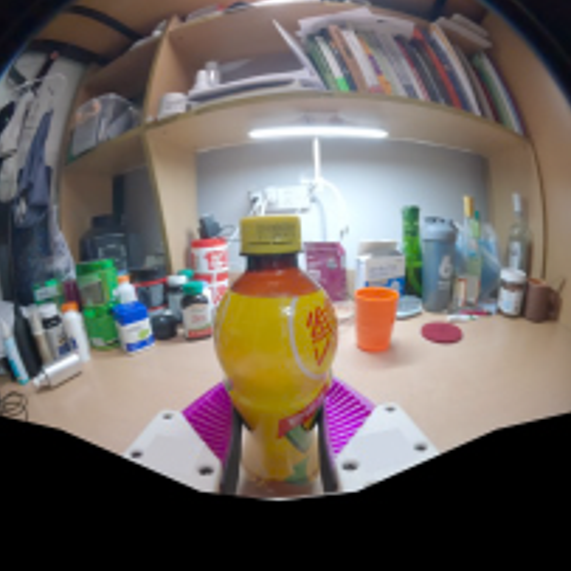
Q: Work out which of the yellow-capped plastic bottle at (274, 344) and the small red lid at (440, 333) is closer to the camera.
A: yellow-capped plastic bottle
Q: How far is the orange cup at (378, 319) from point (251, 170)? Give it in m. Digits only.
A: 0.642
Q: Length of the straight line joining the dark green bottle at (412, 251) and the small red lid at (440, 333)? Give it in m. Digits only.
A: 0.239
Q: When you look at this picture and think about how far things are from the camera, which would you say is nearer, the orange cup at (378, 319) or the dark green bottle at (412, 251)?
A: orange cup
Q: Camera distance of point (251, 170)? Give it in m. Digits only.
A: 0.754
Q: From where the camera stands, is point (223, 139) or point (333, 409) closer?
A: point (333, 409)
